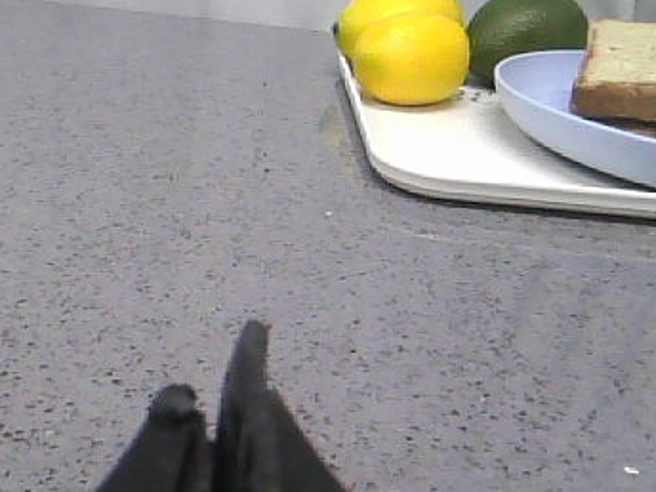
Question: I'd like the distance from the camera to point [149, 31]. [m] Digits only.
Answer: 0.697

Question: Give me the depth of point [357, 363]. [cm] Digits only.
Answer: 29.9

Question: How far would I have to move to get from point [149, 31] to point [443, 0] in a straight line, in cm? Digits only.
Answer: 22.4

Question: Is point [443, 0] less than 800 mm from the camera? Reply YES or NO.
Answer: YES

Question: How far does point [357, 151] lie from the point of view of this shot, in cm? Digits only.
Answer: 49.4

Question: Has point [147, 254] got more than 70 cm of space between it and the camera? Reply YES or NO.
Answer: NO

